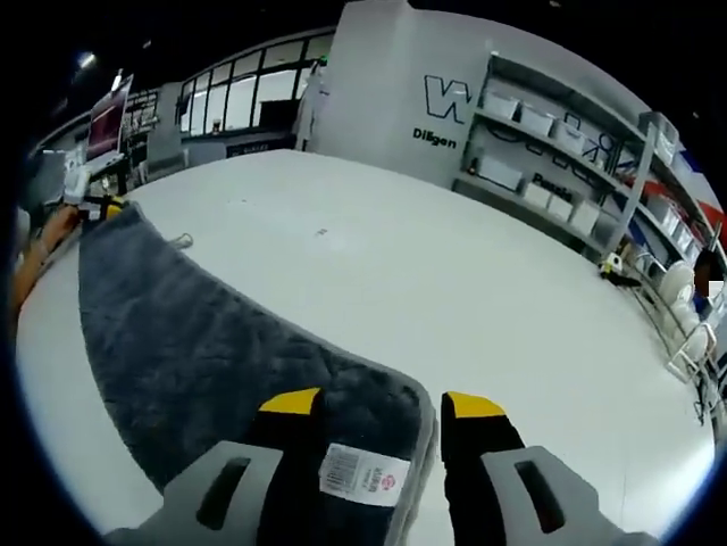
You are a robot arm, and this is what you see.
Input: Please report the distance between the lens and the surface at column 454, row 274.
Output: approximately 31.7 cm
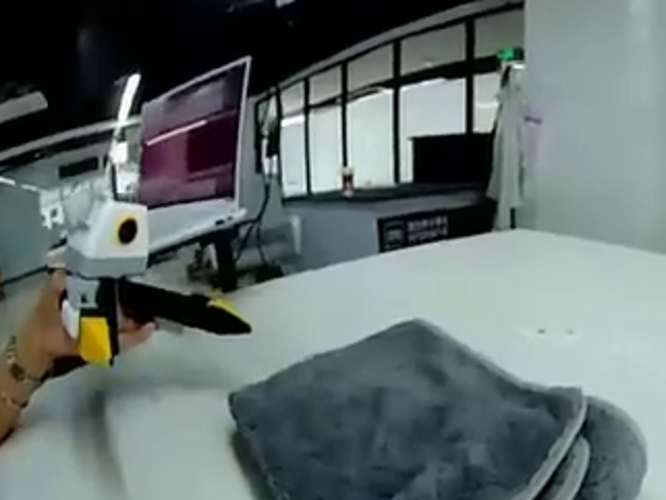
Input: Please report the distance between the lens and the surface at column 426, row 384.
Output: approximately 27.6 cm
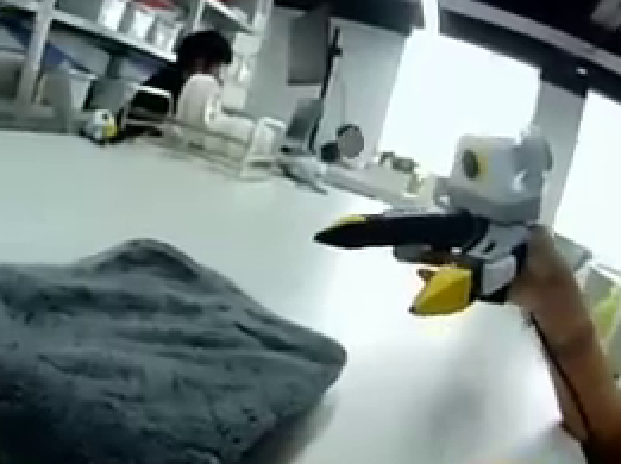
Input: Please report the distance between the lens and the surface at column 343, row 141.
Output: approximately 434.5 cm
